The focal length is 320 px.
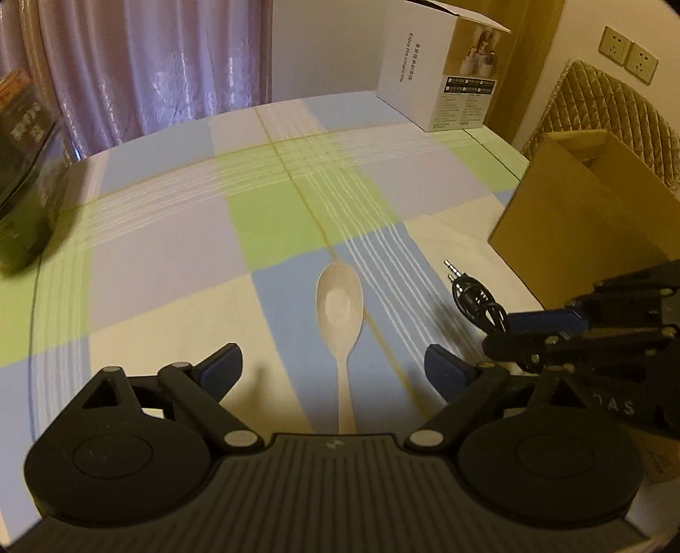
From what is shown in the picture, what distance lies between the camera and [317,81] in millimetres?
908

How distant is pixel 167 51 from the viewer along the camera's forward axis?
81.5 cm

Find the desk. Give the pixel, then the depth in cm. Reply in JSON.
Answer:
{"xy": [161, 263], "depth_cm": 23.3}

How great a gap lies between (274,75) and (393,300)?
1.153 m

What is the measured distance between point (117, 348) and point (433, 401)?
0.740ft

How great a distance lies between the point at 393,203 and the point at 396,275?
8.7 cm

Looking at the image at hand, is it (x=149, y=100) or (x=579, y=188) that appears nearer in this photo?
(x=579, y=188)

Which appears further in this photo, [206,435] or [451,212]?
[451,212]

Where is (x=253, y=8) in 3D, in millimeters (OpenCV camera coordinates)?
(-300, -968, 831)

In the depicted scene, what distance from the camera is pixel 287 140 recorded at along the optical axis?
35.3cm

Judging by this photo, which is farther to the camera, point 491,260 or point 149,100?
point 149,100

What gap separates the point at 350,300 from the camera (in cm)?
22.3

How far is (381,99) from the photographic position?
45.6cm

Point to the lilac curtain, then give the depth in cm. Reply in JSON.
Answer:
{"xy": [148, 64], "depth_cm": 81.7}

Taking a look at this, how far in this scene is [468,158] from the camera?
0.377 m

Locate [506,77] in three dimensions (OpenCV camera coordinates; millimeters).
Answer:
(427, -489, 596)

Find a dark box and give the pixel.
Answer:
(25, 178)

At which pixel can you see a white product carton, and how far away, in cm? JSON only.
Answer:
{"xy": [429, 76], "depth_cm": 35.2}

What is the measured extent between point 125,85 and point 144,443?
1.280m

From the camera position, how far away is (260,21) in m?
0.887

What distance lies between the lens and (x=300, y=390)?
0.190 metres

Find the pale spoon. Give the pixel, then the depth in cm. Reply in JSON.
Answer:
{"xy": [340, 306], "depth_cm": 21.7}
